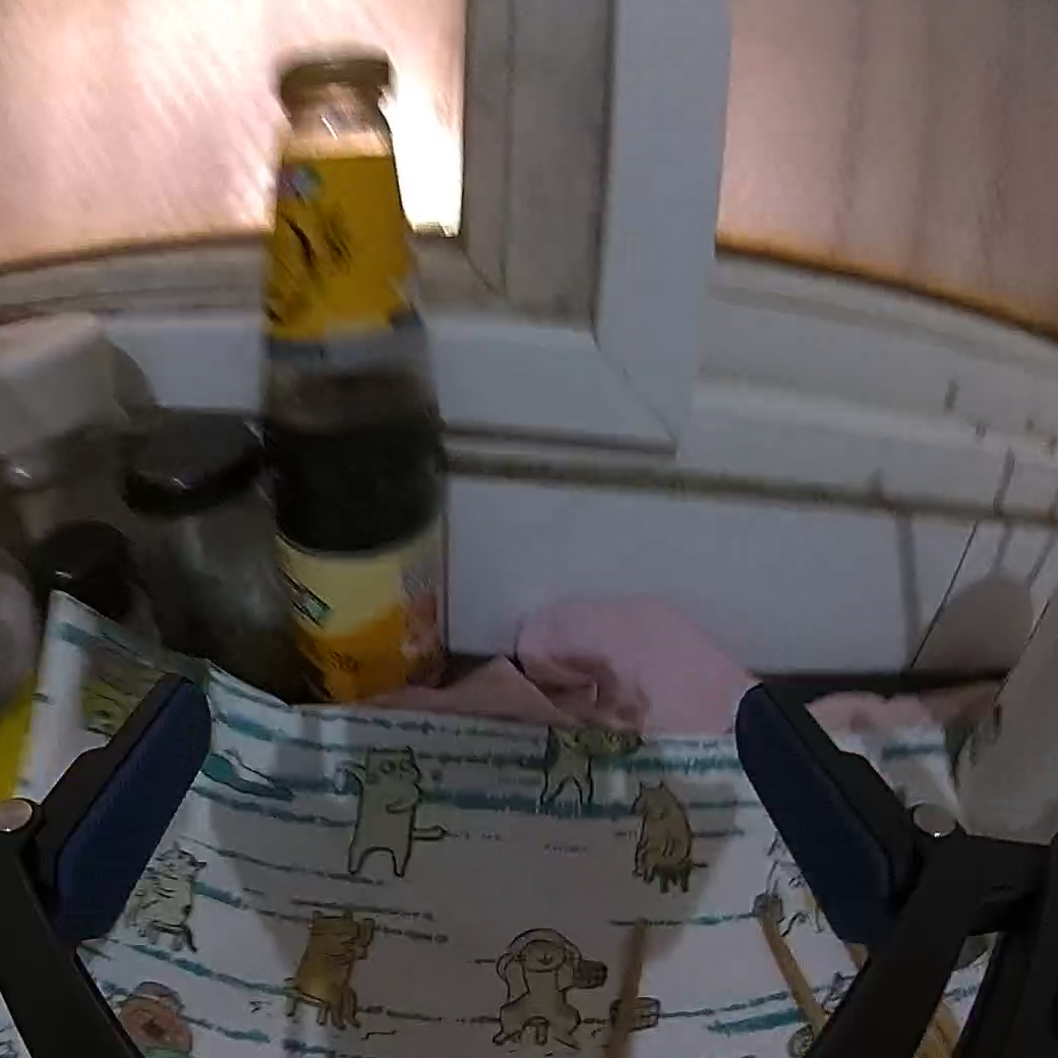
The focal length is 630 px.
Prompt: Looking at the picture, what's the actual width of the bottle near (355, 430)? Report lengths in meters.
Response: 0.048

